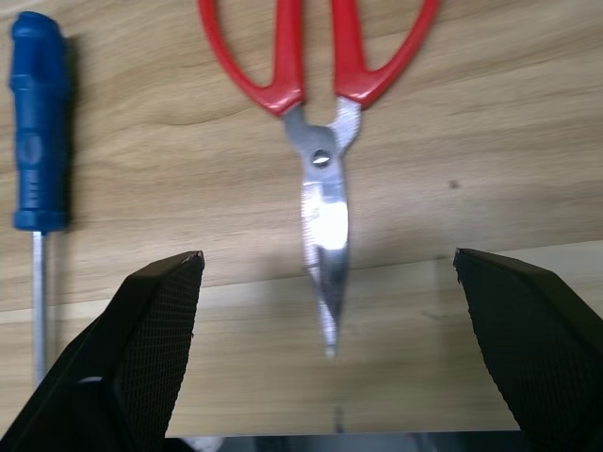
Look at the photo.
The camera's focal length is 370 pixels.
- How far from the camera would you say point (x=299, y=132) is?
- 132 mm.
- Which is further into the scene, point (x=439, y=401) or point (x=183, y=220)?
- Point (x=183, y=220).
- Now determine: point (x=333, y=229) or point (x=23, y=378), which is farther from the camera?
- Point (x=23, y=378).
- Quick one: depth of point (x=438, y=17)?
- 126 mm.
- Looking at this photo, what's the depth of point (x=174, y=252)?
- 143 mm.
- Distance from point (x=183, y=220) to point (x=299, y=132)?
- 56 mm.
